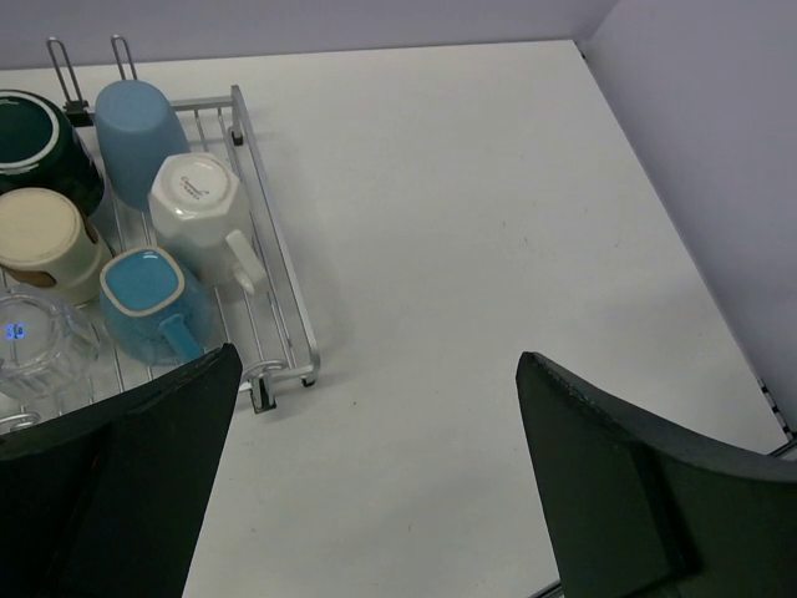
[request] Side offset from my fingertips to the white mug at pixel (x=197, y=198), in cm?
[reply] Left 14.6 cm
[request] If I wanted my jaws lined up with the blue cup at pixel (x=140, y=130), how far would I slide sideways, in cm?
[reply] Left 19.8 cm
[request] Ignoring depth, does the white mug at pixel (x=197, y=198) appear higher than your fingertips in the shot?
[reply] Yes
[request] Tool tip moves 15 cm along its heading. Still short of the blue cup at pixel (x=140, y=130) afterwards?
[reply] Yes
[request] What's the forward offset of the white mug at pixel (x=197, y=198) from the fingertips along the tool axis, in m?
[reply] 0.207 m
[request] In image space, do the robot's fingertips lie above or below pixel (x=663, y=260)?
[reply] Below
